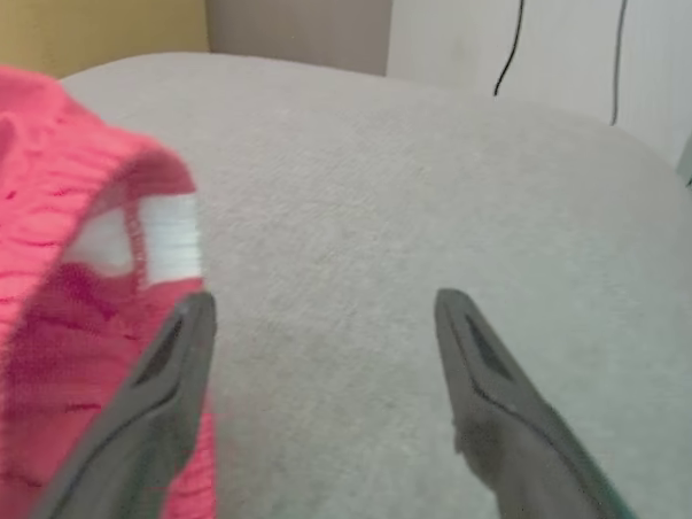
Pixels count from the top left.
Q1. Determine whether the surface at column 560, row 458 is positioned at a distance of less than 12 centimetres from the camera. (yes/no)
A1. Yes.

